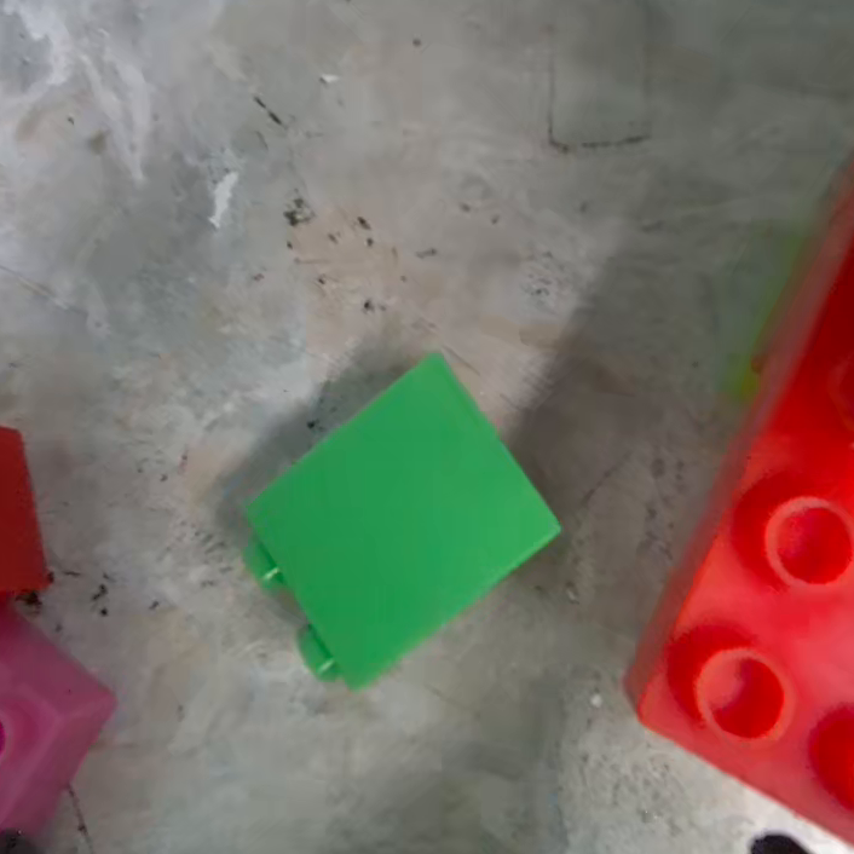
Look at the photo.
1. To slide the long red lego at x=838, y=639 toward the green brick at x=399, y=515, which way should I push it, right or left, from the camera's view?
left
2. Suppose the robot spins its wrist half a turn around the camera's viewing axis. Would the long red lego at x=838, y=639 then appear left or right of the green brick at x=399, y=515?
left
